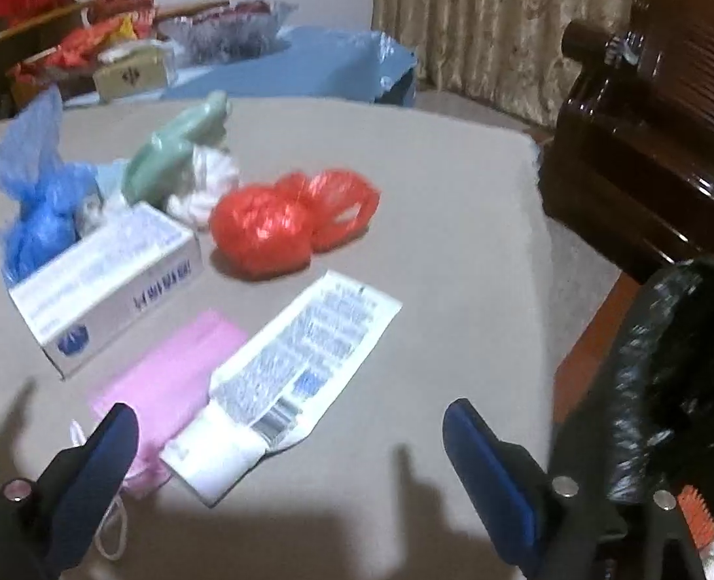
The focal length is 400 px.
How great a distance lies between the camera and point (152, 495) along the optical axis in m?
0.13

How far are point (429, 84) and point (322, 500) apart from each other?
7.949ft

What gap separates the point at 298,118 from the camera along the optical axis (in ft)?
1.28

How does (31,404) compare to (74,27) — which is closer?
(31,404)

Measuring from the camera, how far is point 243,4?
23.97 inches

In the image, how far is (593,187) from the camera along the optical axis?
3.323ft

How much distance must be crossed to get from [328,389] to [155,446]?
77 mm

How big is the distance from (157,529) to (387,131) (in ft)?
1.20

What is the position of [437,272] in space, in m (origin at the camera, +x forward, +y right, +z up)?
(0.233, 0.047, 0.010)

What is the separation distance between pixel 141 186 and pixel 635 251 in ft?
4.25

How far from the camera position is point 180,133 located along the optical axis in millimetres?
223

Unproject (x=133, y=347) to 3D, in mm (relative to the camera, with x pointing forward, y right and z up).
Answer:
(183, -114, -30)

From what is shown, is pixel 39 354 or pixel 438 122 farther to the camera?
pixel 438 122

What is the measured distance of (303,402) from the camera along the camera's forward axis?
16.2 centimetres

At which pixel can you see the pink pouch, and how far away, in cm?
[173,389], 14.7 cm

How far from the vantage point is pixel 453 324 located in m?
0.20

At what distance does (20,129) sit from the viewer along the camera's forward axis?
179mm

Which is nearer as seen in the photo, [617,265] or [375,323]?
[375,323]
